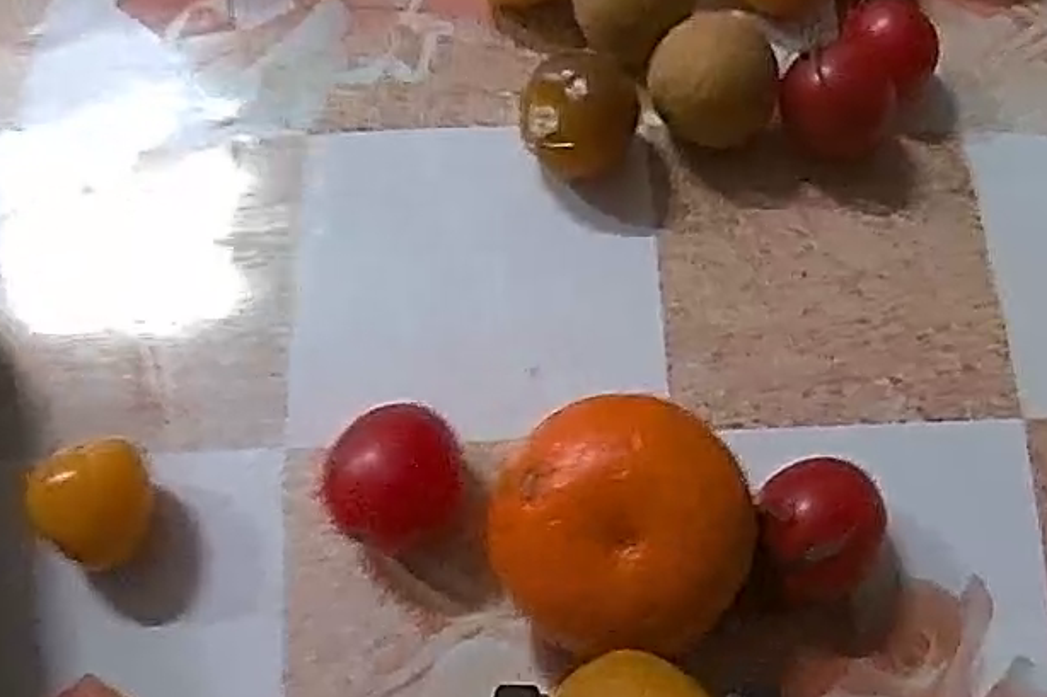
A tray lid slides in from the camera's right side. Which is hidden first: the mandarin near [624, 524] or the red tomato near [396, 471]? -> the mandarin
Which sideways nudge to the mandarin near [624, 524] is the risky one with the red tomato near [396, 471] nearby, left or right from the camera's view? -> left
